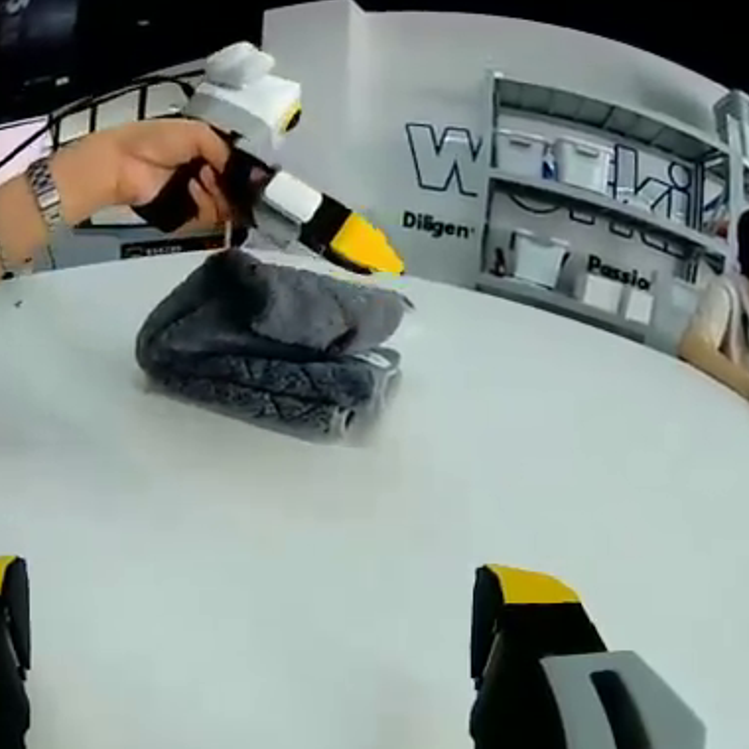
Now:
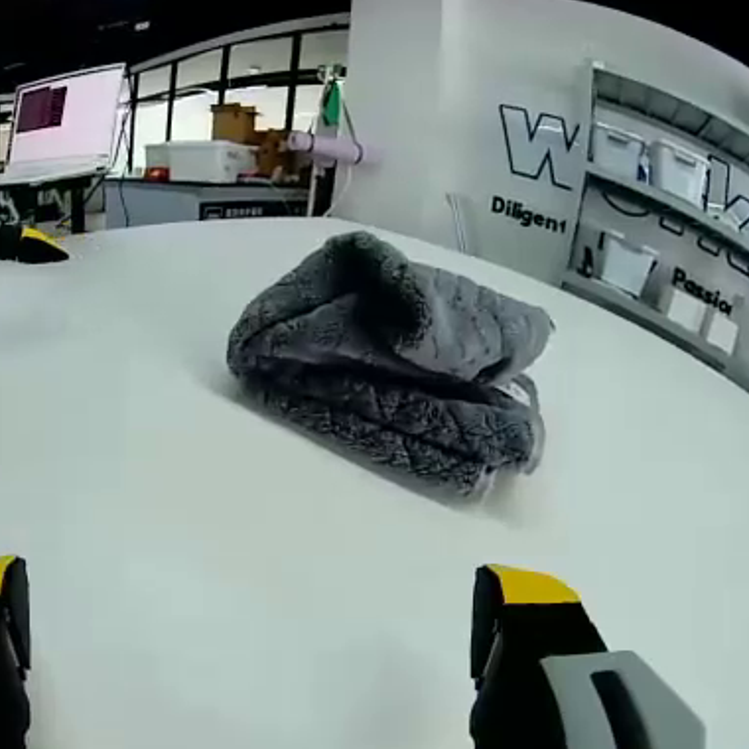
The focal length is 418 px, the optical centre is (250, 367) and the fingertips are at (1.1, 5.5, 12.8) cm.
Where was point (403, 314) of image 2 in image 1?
[256, 302]
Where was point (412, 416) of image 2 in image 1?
[274, 377]
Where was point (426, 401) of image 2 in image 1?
[284, 365]
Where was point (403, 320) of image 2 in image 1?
[257, 305]
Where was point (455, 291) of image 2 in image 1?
[296, 279]
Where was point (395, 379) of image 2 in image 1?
[262, 354]
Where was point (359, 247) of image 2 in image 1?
[227, 259]
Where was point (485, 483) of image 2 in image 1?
[339, 421]
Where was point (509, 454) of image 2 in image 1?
[354, 394]
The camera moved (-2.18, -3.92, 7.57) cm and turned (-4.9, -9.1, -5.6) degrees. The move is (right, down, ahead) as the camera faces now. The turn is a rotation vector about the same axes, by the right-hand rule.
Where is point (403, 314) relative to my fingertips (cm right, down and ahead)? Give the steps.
In image 1: (256, 302)
Lens distortion: too large to triangulate
Depth by eye ≈ 19.3 cm
Right of the camera ≈ 7.4 cm
Down from the camera ≈ -2.6 cm
From the fingertips = (right, down, depth) - fingertips = (7.4, -2.6, 19.3) - (1.1, 5.5, 12.8) = (6.3, -8.1, 6.5) cm
Between the fingers? no
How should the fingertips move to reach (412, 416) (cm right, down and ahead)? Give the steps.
In image 1: (274, 377)
Lens distortion: too large to triangulate
Depth by eye ≈ 20.5 cm
Right of the camera ≈ 8.4 cm
Down from the camera ≈ 2.5 cm
From the fingertips = (right, down, depth) - fingertips = (8.4, 2.5, 20.5) - (1.1, 5.5, 12.8) = (7.3, -3.0, 7.7) cm
Between the fingers? no
